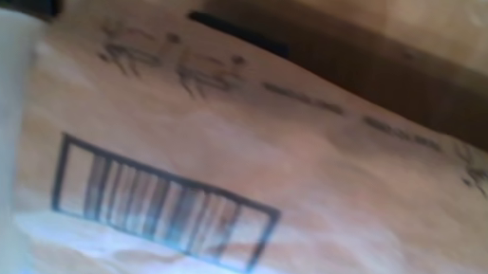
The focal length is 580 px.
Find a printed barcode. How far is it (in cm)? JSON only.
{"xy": [219, 228], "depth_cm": 19.7}
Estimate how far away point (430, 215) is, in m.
0.187
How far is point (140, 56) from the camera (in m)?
0.176
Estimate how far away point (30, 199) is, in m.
0.207
